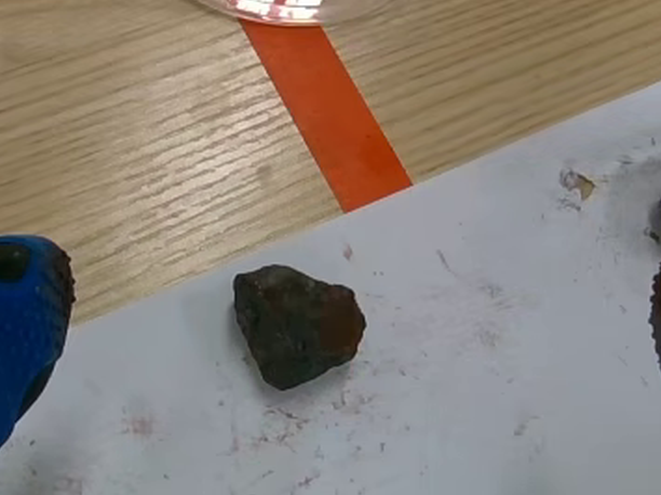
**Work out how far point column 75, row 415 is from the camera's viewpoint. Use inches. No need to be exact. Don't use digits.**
Six inches.

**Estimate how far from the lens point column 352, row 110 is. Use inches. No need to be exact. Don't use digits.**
Seven inches.

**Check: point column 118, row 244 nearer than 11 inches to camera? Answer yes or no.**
Yes.

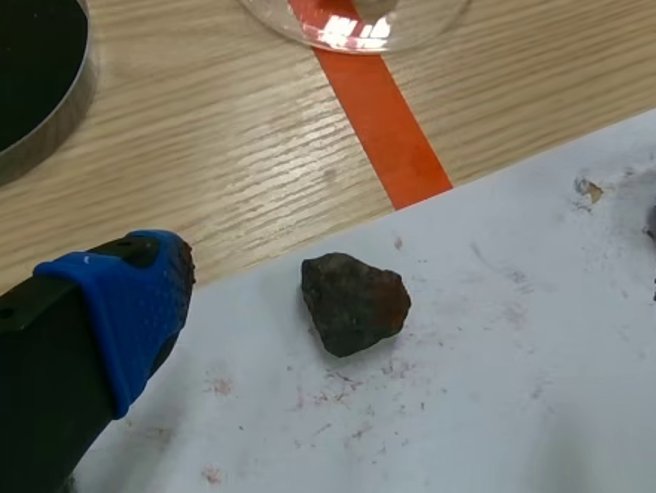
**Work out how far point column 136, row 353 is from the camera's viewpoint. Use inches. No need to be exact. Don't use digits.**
Four inches.

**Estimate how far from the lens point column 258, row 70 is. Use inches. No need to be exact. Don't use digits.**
Seven inches.

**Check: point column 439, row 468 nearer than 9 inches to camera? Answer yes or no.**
Yes.

